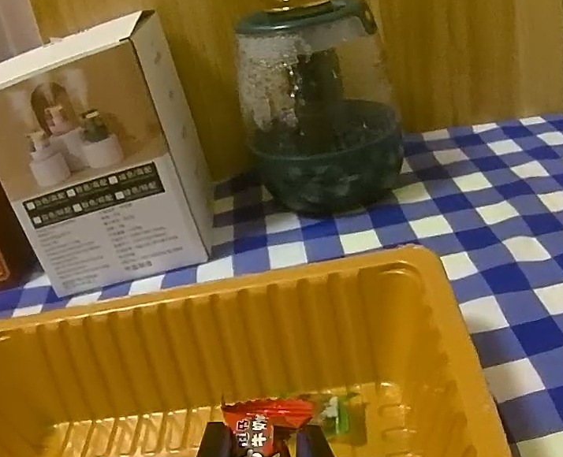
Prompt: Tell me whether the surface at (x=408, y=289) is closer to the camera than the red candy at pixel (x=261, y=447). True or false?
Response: false

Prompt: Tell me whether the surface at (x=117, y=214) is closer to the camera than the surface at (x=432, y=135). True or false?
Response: true

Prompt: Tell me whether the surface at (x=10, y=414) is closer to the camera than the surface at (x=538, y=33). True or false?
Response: true

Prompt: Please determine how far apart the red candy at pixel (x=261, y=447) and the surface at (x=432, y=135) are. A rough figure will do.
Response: Somewhere around 0.50 meters.

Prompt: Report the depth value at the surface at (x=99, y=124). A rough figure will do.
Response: Looks like 0.40 meters.

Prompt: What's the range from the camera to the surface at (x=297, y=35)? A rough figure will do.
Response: Close to 0.41 meters.

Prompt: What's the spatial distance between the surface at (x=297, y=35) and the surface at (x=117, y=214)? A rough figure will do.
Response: approx 0.19 meters

